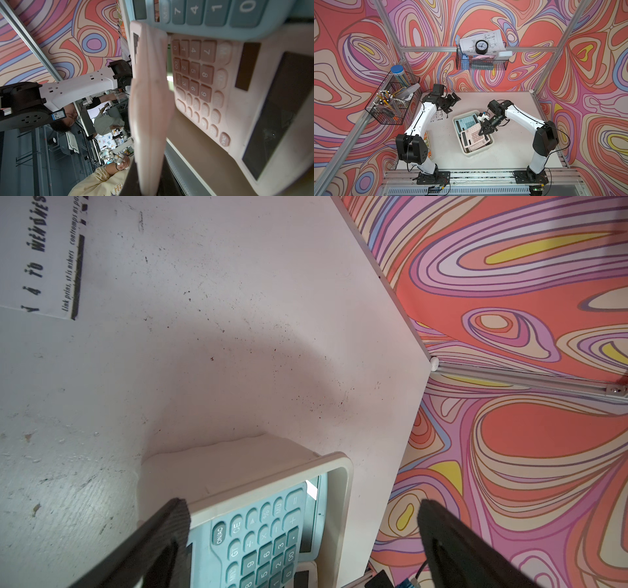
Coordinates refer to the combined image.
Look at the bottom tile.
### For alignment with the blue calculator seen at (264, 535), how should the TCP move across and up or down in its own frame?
left 1.9 inches; down 4.7 inches

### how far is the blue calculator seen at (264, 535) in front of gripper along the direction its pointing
~2.5 inches

